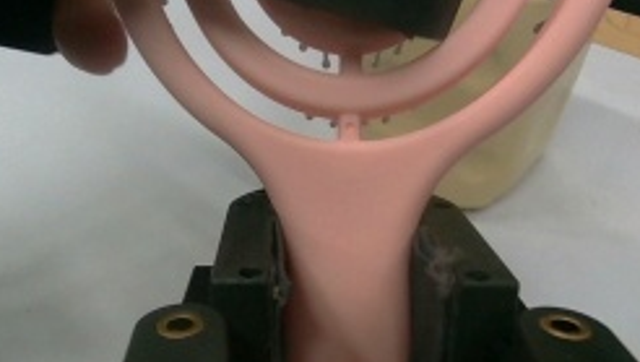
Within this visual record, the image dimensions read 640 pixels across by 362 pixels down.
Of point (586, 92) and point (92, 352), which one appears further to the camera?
point (586, 92)

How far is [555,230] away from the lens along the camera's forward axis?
266mm

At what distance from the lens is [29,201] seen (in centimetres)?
27.2

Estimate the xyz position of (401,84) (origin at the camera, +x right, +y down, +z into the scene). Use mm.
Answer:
(10, -12, 72)

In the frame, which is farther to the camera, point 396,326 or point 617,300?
point 617,300

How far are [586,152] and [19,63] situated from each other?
34.6 cm

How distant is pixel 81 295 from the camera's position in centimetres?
23.3

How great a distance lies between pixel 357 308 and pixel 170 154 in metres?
0.235

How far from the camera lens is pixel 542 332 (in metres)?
0.069

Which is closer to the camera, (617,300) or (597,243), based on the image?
(617,300)

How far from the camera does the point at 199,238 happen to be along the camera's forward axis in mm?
258

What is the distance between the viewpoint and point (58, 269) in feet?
0.797

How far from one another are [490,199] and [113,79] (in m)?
0.235

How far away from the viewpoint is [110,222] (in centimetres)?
26.4

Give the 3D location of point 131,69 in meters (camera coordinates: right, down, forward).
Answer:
(-0.121, -0.072, 0.359)

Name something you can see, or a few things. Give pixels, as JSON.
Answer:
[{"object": "narrow pink handle", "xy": [349, 287]}]

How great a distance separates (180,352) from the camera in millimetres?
63
